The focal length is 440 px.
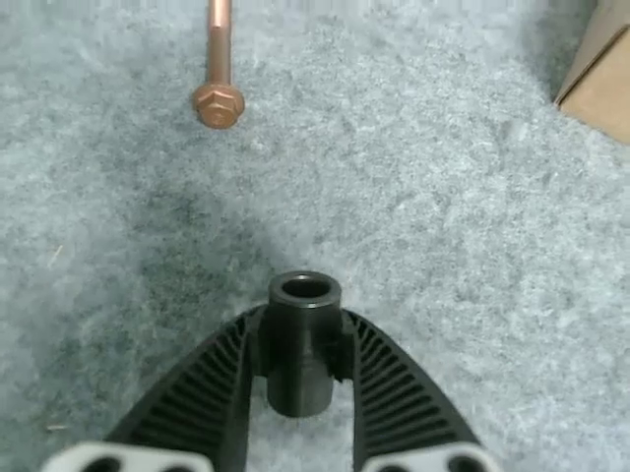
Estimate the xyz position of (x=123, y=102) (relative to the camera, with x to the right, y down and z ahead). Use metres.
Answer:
(-0.084, -0.055, 0.184)

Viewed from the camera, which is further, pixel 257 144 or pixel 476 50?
pixel 476 50

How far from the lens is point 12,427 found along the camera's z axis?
0.443 feet

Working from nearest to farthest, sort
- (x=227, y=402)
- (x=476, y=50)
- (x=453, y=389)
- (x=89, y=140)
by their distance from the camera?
(x=227, y=402)
(x=453, y=389)
(x=89, y=140)
(x=476, y=50)

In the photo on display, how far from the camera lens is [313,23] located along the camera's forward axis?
214mm

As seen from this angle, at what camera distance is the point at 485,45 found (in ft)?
0.723

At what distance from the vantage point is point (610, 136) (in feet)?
0.677

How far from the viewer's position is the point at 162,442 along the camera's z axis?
74mm

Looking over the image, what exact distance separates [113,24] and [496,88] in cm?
17.8

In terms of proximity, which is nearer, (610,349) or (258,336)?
(258,336)

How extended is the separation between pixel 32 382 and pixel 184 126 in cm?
10.7

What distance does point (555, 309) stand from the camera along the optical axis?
17.0 cm

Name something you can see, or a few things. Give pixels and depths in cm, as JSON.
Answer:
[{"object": "black sleeve", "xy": [303, 339], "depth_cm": 10.4}, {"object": "box", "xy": [600, 69], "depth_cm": 18.3}]

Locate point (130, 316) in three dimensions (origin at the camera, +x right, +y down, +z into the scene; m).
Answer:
(-0.066, 0.027, 0.151)

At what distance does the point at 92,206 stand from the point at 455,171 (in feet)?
0.475

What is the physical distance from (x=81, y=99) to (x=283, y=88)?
3.26 inches

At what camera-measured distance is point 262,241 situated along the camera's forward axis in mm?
168

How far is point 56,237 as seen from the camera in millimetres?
160
